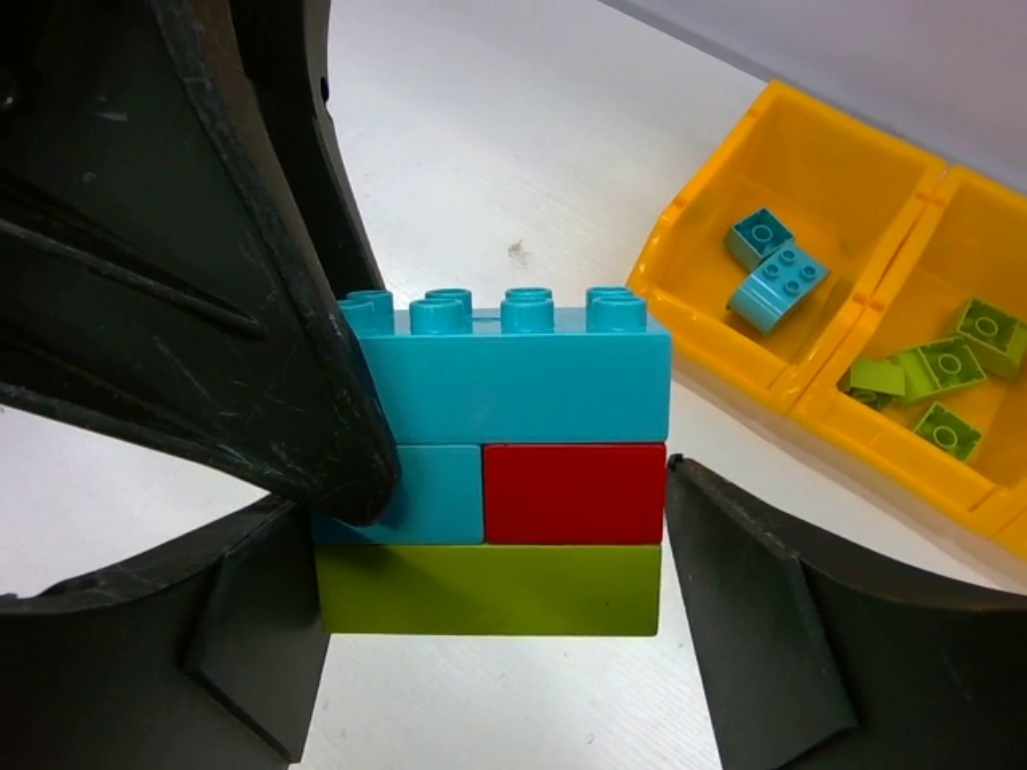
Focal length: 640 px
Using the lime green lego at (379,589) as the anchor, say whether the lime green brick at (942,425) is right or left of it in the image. right
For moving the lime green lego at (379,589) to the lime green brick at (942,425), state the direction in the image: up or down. up
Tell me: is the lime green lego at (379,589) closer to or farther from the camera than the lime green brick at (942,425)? closer
